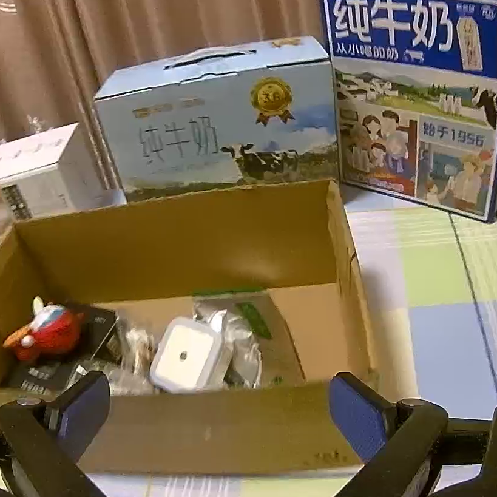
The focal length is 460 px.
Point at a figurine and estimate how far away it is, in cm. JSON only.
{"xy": [54, 332], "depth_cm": 38.0}
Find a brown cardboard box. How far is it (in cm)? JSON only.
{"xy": [141, 258], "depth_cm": 45.9}
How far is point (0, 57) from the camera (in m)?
1.343
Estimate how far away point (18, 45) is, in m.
1.311
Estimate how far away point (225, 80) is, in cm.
46.1
